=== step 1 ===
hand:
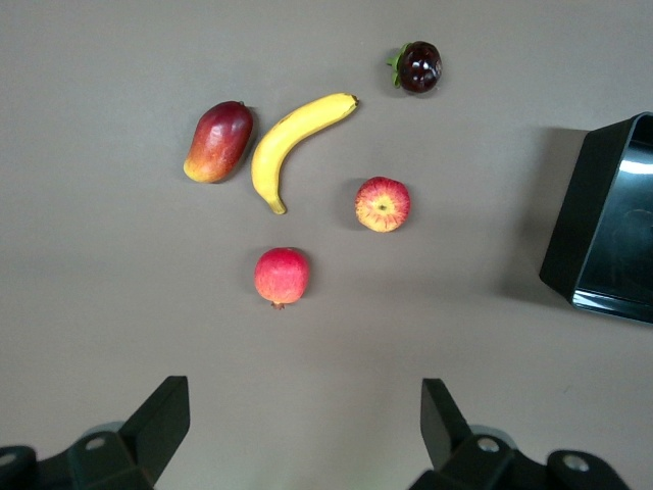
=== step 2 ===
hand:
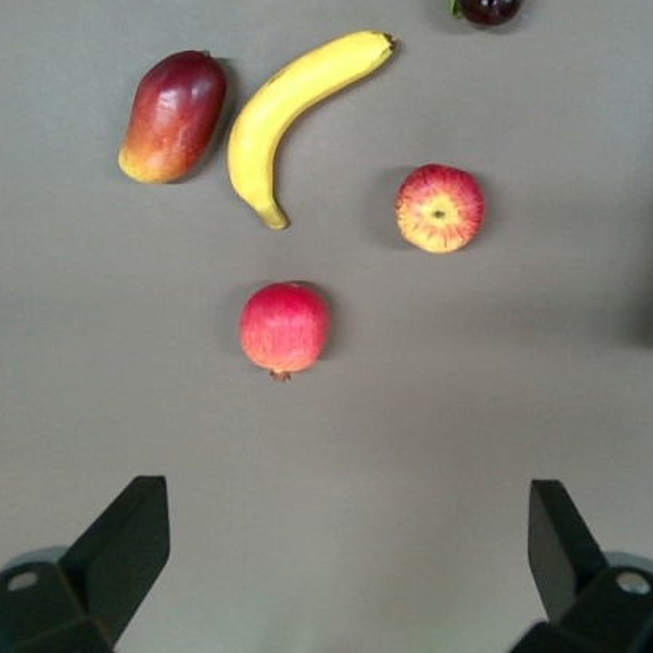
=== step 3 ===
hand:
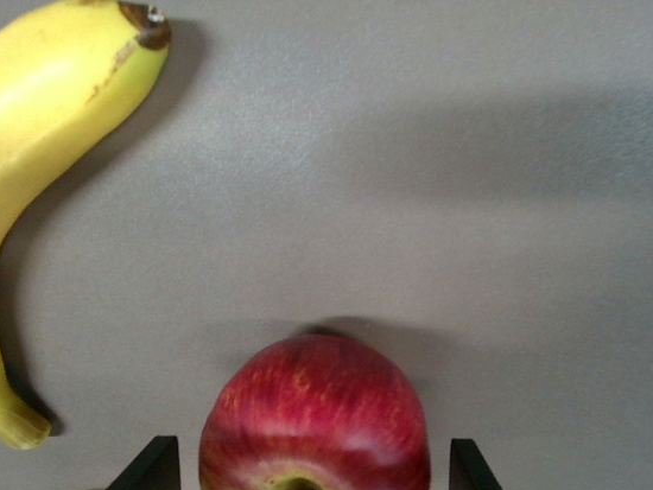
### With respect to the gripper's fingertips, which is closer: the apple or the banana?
the apple

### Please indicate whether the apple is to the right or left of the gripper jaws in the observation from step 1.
right

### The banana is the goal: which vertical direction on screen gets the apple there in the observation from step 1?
up

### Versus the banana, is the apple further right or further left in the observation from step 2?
right

